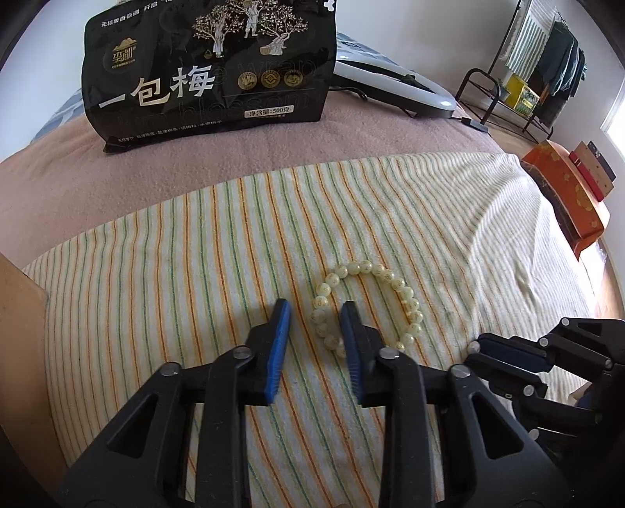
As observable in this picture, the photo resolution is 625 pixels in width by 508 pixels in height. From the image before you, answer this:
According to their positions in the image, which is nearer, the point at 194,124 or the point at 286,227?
the point at 286,227

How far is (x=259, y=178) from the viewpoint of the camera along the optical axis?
160mm

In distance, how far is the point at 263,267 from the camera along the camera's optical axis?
13.0 centimetres

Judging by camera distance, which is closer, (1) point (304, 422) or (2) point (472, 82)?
(1) point (304, 422)

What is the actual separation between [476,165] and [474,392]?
27.6 cm

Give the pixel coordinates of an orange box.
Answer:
[566,195]

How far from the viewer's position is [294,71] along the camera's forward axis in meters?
0.170

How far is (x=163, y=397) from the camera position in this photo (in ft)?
0.168

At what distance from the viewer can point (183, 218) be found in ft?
0.447

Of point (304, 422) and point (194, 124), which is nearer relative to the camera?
point (304, 422)

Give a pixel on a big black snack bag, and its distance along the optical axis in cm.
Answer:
(210,66), 14.6 cm

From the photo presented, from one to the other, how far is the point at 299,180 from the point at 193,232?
8.0 cm

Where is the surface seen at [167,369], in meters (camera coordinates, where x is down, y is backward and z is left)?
(0.042, -0.064, 0.050)

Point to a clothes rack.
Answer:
(547, 66)

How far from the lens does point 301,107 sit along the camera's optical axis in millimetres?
202

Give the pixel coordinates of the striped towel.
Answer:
(195,249)

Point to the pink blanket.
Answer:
(59, 187)

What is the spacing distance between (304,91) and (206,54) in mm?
97

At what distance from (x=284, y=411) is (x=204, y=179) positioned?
6.21 inches

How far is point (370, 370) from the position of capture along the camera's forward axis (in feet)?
0.234

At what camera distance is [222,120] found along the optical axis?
185 mm

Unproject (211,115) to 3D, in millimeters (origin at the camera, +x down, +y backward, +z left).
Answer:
(-116, -177, 91)
